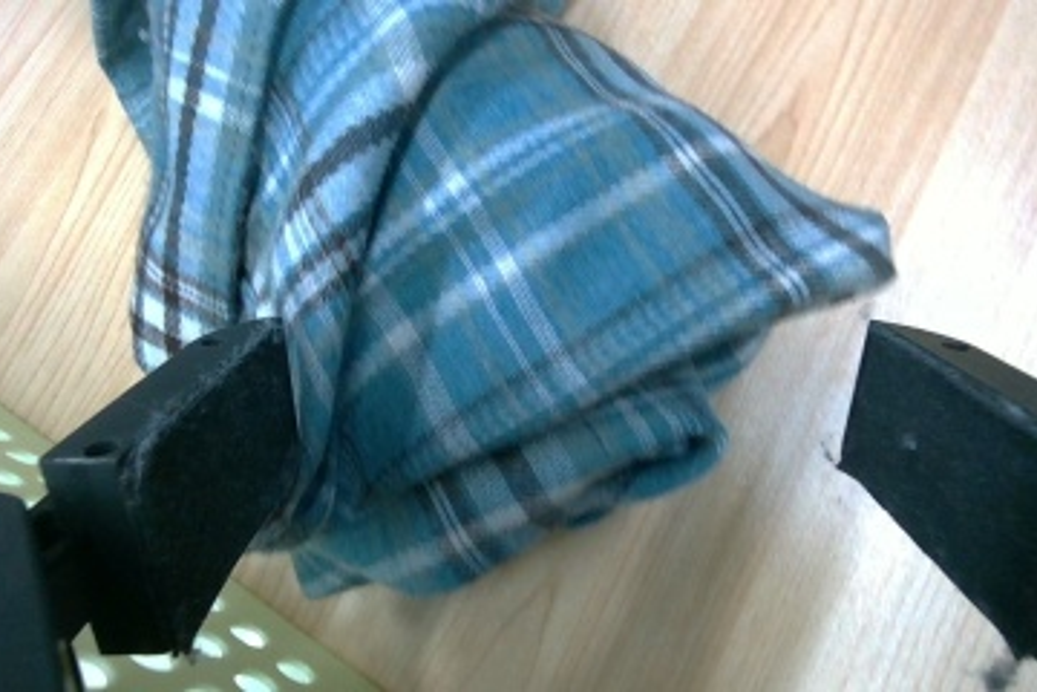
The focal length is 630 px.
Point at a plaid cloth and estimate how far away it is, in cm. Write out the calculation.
Position in the image: (528, 252)
Edge pixels: (133, 298), (839, 298)
Span in the image = 839 − 133 = 706 px
Physical span ≈ 12.0 cm
Distance = focal length × physical span ÷ span in the image = 630 × 12.0 ÷ 706 = 10.7 cm
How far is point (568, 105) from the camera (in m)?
0.108
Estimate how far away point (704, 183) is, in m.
0.104
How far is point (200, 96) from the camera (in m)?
0.106
